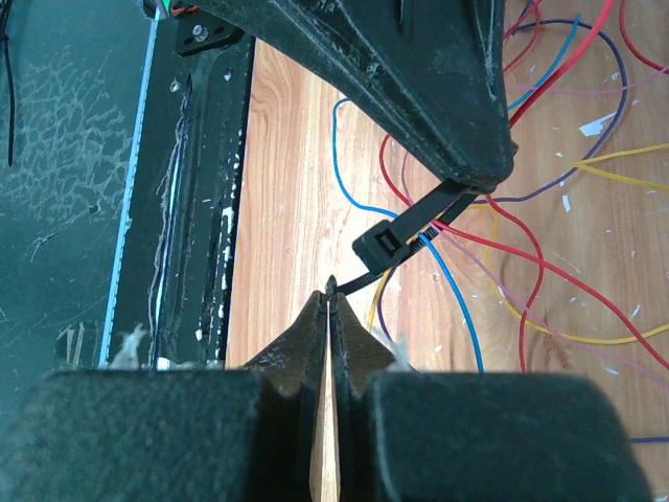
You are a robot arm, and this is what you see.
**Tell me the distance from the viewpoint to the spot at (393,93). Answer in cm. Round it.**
9 cm

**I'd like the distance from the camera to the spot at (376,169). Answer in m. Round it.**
0.26 m

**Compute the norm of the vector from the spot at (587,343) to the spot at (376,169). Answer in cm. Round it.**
15 cm

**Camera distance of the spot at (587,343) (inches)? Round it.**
8 in

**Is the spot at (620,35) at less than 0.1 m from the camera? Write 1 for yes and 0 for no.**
0

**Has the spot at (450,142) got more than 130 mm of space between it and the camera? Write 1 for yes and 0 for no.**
0

